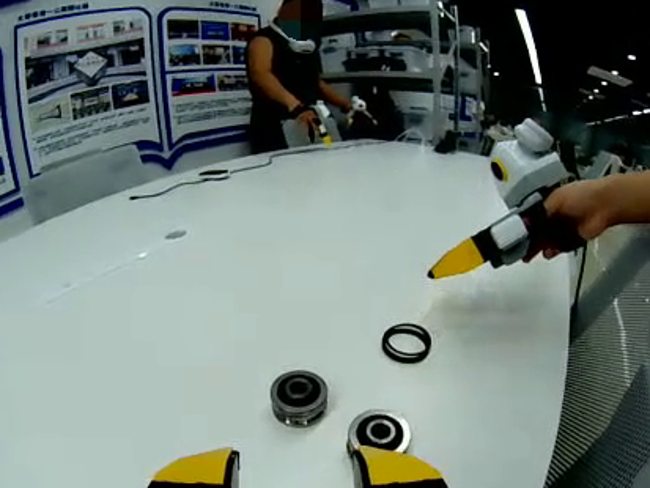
Who's closer to the camera, the point at (378, 164) or the point at (405, 60)?
=> point at (378, 164)
What is the depth value of the point at (546, 197)? (in millimeters)
=> 271
What's the distance to the point at (183, 380) from the camera position? (in millimeters)
=> 248
